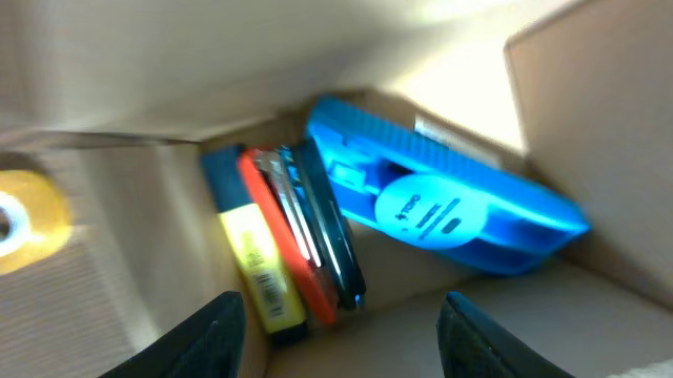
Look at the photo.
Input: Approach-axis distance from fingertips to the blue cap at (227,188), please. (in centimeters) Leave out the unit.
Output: 9.0
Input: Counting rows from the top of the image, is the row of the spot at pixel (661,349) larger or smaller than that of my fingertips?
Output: larger
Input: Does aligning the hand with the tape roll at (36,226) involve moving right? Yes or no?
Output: no
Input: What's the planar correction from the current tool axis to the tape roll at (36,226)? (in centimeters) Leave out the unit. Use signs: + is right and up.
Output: (-16.0, -2.4)
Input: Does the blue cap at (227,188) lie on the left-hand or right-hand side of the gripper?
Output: left
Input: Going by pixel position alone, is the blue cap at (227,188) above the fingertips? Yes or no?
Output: yes
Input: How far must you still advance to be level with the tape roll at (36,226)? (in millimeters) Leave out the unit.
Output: 82
